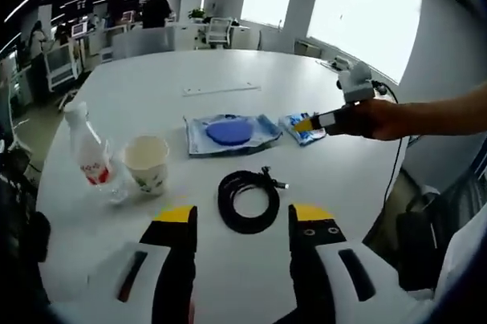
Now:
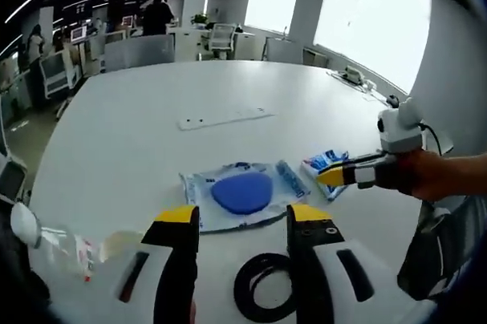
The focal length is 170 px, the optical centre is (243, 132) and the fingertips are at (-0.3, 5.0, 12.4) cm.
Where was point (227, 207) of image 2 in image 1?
[217, 141]
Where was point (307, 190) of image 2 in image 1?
[279, 131]
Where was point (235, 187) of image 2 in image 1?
[224, 128]
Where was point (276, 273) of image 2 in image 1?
[255, 189]
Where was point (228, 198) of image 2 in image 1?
[218, 135]
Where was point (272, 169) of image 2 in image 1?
[253, 119]
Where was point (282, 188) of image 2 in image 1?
[260, 130]
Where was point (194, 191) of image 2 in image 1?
[193, 129]
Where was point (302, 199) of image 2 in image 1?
[276, 138]
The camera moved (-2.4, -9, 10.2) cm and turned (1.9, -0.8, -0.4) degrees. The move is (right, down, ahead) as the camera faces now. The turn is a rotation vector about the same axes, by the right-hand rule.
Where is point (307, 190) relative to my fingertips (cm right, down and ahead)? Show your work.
Same point in image 1: (279, 131)
Lens distortion: too large to triangulate
Estimated depth ≈ 26.8 cm
Right of the camera ≈ 11.2 cm
Down from the camera ≈ 10.1 cm
From the fingertips = (right, down, depth) - fingertips = (11.2, 10.1, 26.8) - (-0.3, 5.0, 12.4) = (11.5, 5.1, 14.4) cm
Would closing now pinch that exact spot? no
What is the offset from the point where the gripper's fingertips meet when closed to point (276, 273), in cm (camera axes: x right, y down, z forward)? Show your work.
Same point in image 1: (255, 189)
Lens distortion: too large to triangulate
Estimated depth ≈ 17.4 cm
Right of the camera ≈ 4.7 cm
Down from the camera ≈ 19.8 cm
From the fingertips = (right, down, depth) - fingertips = (4.7, 19.8, 17.4) - (-0.3, 5.0, 12.4) = (5.0, 14.8, 5.0) cm
Would closing now pinch that exact spot? no
